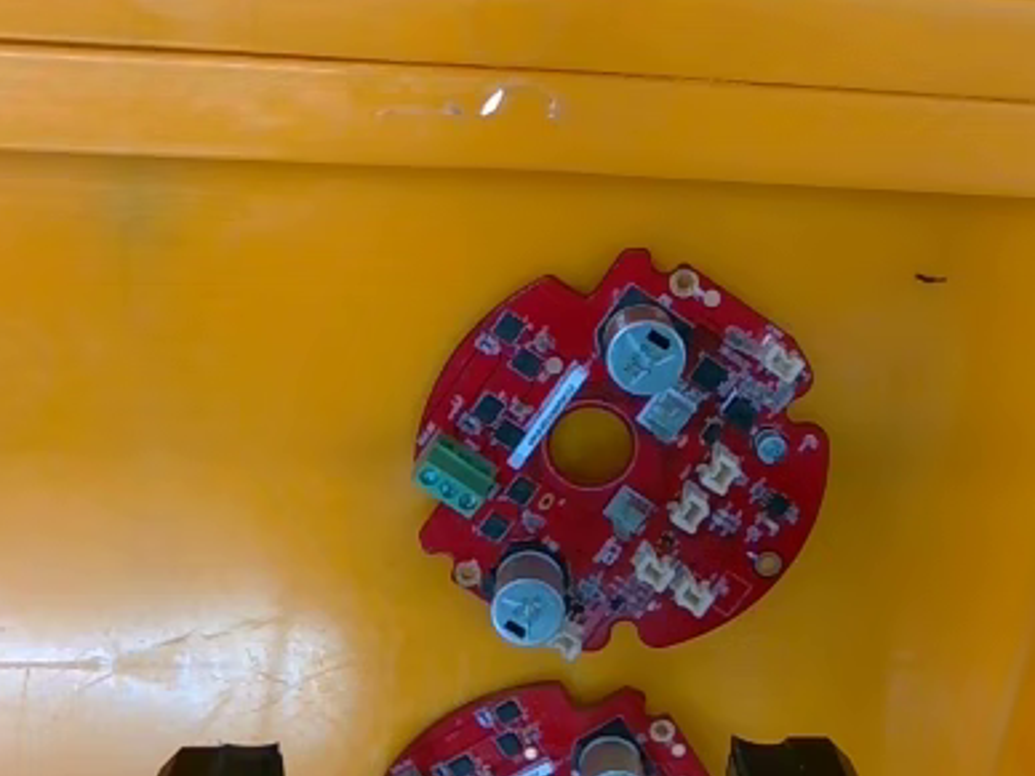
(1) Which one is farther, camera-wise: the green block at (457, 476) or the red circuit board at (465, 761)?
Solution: red circuit board
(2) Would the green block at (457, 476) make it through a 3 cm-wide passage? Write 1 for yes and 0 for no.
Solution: 1
